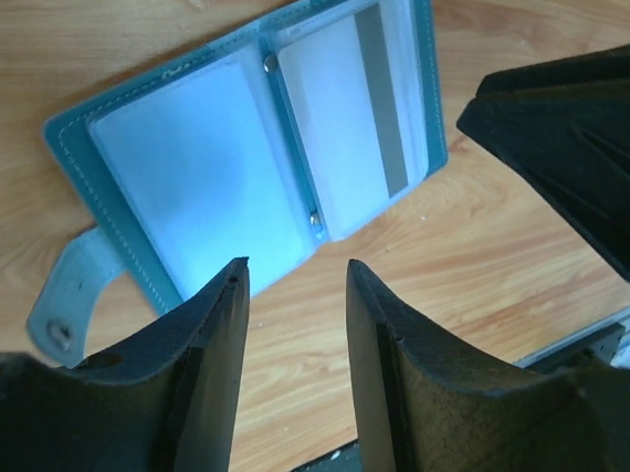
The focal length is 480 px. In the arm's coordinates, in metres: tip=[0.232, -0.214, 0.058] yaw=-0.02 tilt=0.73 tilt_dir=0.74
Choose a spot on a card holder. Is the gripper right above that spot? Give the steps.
Card holder: pixel (241, 156)
Going straight down, the gripper lands at: (233, 216)
Offset right in the picture ≈ 0.005 m
Offset up in the picture ≈ 0.024 m
Picture right, in the arm's axes = (cos(yaw), sin(yaw)) = (cos(-0.02), sin(-0.02)) = (1.000, -0.020)
Picture up, in the arm's axes = (-sin(yaw), cos(yaw)) = (0.020, 1.000)
Move = offset right * picture right + offset up * picture up = 0.005 * (1.000, -0.020) + 0.024 * (0.020, 1.000) = (0.005, 0.024) m
Target = tip + move = (0.232, -0.214) + (0.005, 0.024) = (0.237, -0.190) m
Distance to move = sqrt(0.005^2 + 0.024^2) = 0.025 m
Lined up (within 0.02 m)? 0.025 >= 0.02, so no
